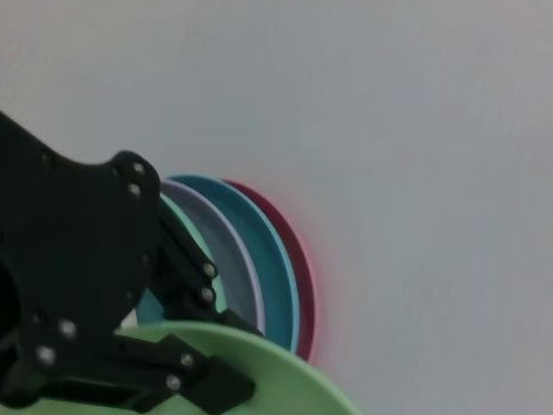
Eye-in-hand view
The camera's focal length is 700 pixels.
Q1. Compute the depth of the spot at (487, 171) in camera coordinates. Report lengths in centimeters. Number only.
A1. 44.1

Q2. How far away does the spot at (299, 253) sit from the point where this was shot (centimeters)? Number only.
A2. 48.2

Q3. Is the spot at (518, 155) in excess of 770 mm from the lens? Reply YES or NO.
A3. NO

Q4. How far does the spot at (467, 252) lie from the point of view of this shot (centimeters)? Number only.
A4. 44.1

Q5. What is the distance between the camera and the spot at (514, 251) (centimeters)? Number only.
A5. 42.8

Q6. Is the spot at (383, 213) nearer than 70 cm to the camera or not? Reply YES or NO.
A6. YES

